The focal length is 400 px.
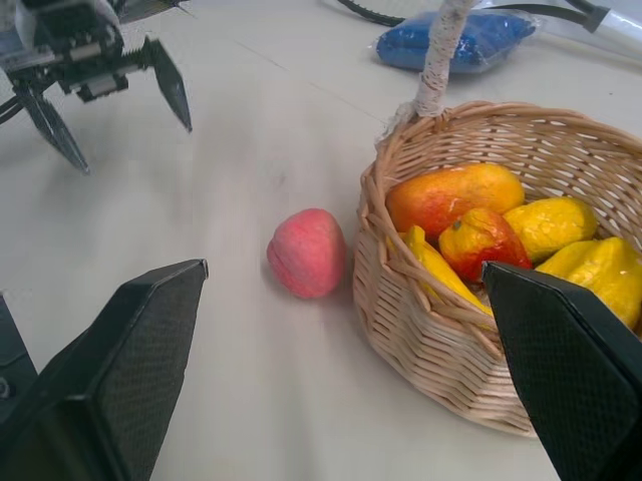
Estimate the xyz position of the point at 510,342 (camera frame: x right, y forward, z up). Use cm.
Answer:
(4.3, 8.7, -2.3)

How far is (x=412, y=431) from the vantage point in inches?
9.35

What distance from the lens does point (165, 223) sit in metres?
0.35

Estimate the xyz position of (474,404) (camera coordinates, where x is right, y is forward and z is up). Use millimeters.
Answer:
(90, 224, -93)

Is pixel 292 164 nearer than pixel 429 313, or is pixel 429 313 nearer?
pixel 429 313

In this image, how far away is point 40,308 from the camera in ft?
1.00

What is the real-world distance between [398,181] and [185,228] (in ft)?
0.62

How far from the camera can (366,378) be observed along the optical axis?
0.856 ft

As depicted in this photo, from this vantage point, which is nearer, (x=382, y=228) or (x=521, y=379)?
(x=521, y=379)

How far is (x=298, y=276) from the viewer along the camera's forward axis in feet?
0.93

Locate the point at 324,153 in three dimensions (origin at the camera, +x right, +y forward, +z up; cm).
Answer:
(0.9, 41.9, 9.1)

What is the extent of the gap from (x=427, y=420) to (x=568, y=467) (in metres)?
0.19

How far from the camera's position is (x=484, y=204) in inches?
11.58

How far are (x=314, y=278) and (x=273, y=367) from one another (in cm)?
6.7

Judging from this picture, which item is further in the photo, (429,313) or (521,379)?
(429,313)

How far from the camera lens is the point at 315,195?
375 mm

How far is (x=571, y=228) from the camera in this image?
0.28 m

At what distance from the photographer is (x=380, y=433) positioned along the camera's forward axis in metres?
0.24

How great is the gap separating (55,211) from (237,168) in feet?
0.57

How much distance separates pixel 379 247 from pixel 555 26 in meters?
0.58

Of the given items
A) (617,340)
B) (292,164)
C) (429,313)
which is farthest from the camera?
(292,164)

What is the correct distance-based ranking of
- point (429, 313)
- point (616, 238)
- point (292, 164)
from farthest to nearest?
point (292, 164)
point (616, 238)
point (429, 313)

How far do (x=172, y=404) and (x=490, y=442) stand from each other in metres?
0.22
